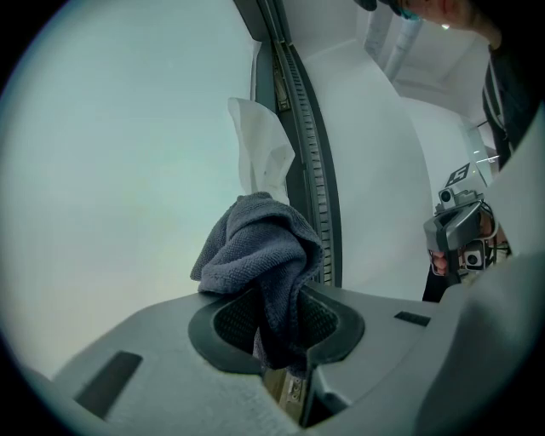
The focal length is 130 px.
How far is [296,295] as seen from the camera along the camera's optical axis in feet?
0.27

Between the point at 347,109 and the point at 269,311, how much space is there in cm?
38.9

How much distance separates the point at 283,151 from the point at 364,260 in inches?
10.23

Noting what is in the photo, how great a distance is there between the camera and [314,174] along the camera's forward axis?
19.8 centimetres

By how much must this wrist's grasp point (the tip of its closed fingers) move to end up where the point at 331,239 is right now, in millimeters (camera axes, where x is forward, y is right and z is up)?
(94, 91, 15)

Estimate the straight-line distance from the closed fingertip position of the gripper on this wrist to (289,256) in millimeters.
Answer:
40

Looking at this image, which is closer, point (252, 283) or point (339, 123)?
point (252, 283)

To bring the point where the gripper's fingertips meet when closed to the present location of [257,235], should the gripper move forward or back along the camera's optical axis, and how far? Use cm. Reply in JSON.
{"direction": "back", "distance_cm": 2.6}

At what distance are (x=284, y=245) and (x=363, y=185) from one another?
23.6 centimetres

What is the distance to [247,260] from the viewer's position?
7.1 centimetres

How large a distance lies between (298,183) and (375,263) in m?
0.23

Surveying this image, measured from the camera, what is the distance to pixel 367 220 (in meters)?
0.22

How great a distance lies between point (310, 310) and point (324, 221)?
0.500 feet

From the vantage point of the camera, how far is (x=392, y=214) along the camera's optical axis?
8.18 inches

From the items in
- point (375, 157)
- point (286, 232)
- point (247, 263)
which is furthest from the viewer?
point (375, 157)

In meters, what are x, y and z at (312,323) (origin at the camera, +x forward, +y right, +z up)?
(0.068, 0.025, -0.069)

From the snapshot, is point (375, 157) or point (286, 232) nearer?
point (286, 232)

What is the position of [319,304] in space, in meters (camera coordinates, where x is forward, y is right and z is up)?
(0.062, 0.026, -0.049)

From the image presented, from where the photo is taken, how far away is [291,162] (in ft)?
0.64

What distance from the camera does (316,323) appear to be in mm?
63

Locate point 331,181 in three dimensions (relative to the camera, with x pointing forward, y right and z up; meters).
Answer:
(0.218, 0.107, 0.065)

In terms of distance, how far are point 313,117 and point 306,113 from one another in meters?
0.02

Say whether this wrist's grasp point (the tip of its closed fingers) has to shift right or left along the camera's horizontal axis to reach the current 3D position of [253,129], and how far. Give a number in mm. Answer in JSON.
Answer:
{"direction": "left", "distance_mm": 38}

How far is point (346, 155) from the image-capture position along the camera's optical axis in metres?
0.23

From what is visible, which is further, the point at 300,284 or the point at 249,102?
the point at 249,102

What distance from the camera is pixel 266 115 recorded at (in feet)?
0.59

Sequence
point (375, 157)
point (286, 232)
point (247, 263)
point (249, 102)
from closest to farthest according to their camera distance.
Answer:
point (247, 263) → point (286, 232) → point (249, 102) → point (375, 157)
